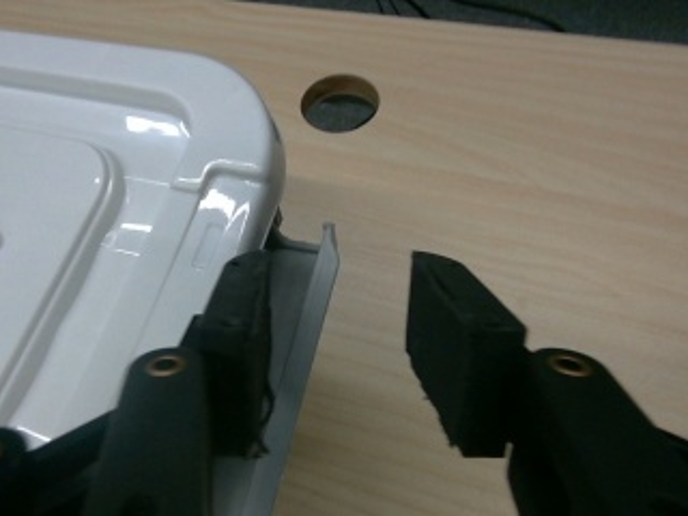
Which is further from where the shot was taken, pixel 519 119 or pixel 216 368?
pixel 519 119

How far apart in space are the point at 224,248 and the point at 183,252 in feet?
0.035

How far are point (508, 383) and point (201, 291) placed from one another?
0.064m

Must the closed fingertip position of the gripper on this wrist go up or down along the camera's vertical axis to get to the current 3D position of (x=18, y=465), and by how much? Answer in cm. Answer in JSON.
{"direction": "down", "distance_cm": 1.8}

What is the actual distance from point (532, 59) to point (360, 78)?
0.354 ft

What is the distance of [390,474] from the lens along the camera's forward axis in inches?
7.97

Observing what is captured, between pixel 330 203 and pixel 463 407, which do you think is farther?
pixel 330 203

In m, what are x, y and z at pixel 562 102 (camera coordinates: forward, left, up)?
(0.287, -0.128, 0.092)

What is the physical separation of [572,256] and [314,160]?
147 mm

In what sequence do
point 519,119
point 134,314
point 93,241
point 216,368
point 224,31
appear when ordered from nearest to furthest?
point 216,368, point 134,314, point 93,241, point 519,119, point 224,31

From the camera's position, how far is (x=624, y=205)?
25.5 centimetres

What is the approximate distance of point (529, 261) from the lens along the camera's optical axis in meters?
0.242

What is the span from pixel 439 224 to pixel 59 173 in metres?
0.181

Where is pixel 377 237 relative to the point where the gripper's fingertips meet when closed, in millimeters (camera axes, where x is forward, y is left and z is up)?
(141, -19, 17)

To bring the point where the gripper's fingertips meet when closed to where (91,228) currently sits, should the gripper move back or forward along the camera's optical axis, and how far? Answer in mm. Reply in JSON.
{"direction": "forward", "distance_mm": 24}

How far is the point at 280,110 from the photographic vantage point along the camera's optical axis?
0.298m

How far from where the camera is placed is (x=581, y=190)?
260mm

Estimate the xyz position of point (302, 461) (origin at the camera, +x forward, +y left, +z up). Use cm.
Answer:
(20.6, 1.9, -9.0)

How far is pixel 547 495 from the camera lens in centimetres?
6.6

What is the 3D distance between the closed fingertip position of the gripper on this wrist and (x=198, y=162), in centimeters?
5.6

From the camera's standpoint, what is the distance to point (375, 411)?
214 mm

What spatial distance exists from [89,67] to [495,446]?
15.9cm

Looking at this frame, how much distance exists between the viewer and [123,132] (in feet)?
0.497

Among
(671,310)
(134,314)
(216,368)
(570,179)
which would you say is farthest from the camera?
(570,179)

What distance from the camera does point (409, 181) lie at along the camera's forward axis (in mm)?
268

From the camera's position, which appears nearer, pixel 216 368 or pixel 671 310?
pixel 216 368

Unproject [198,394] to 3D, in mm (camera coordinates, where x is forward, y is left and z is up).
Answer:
(60, 19, -18)
